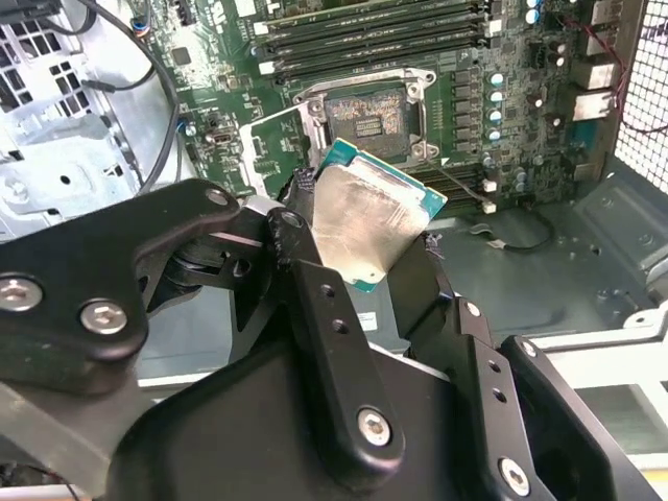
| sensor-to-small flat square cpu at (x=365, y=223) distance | 14.7 centimetres |
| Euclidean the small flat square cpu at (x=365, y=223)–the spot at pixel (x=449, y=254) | 19.7 centimetres |
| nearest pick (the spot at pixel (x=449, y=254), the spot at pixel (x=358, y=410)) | the spot at pixel (x=358, y=410) |
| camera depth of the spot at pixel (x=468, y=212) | 35.1 centimetres |
